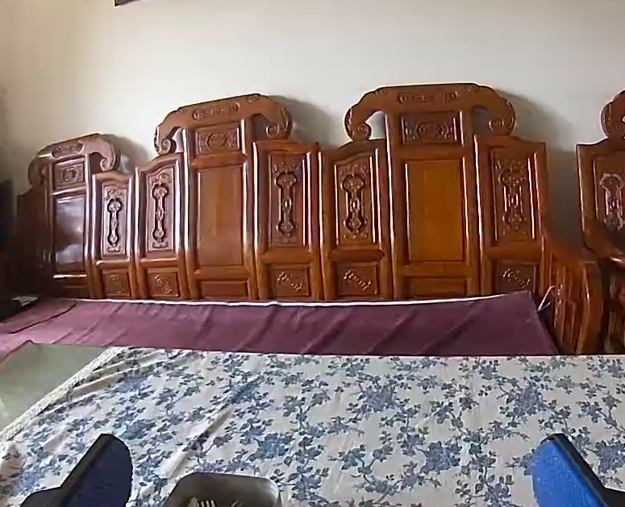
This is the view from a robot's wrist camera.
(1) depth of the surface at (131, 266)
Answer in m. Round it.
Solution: 1.77m.
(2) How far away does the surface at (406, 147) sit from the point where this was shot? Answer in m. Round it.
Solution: 1.48m.
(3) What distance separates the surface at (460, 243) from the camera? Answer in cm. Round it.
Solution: 144cm.
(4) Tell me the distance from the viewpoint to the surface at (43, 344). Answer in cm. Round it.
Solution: 109cm.
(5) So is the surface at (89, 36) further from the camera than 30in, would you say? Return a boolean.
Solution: True
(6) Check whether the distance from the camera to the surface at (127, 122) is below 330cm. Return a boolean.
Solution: True
